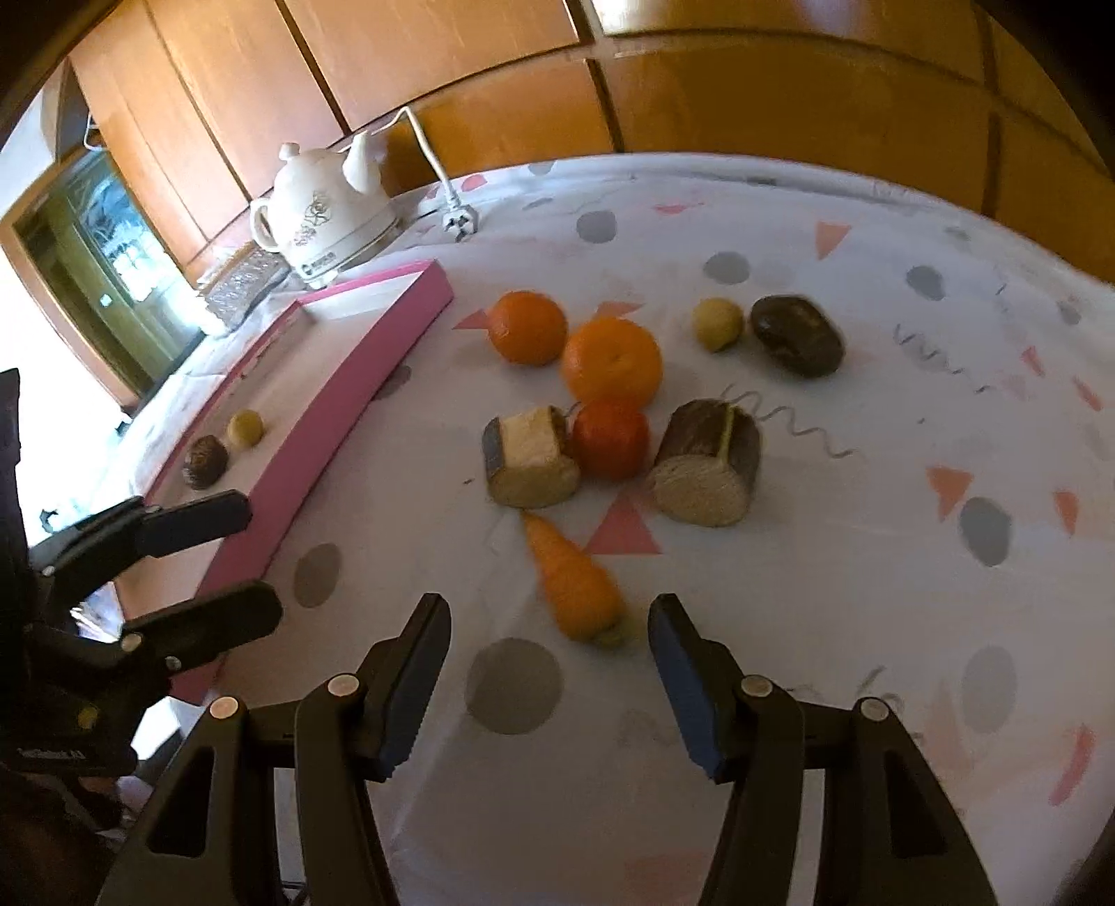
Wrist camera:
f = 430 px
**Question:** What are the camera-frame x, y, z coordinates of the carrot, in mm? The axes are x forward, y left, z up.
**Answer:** 123, -8, -28

